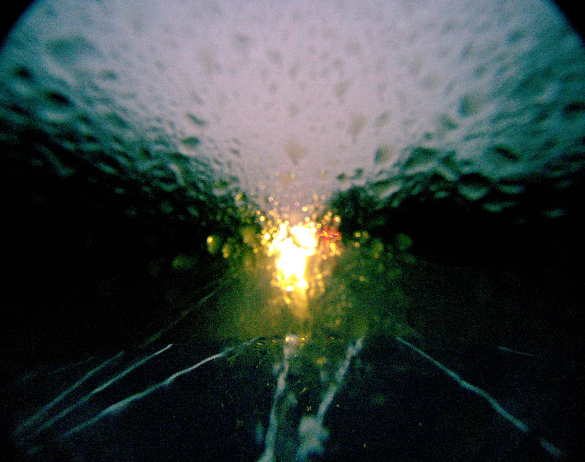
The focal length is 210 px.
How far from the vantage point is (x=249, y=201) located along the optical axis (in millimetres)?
76343

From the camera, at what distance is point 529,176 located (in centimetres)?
1015

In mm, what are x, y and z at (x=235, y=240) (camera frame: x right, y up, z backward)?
(-7376, -866, -25913)

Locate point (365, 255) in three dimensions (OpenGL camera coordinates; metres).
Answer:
(4.36, -1.37, -12.41)

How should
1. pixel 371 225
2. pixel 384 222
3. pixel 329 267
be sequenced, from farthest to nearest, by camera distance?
1. pixel 371 225
2. pixel 384 222
3. pixel 329 267

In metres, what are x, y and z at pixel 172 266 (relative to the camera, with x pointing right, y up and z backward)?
(-7.24, -1.98, -12.25)

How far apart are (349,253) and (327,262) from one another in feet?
11.5

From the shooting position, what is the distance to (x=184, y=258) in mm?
14513

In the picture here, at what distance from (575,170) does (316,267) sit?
34.2ft

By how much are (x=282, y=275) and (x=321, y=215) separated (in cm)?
7110

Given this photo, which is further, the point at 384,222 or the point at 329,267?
the point at 384,222

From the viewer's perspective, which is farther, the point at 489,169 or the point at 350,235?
the point at 350,235

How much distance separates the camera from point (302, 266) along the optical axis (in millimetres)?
9503

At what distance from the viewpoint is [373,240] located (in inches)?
920

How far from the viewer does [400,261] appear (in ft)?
32.2

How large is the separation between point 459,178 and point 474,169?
3672 millimetres

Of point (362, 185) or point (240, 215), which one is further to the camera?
point (362, 185)

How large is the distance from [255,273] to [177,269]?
7259mm

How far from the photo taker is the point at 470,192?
1258cm

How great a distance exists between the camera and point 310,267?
9119mm

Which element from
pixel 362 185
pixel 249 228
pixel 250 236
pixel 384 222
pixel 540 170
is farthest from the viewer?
pixel 362 185

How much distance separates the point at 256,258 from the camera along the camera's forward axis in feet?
43.3

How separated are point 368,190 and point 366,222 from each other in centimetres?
1256
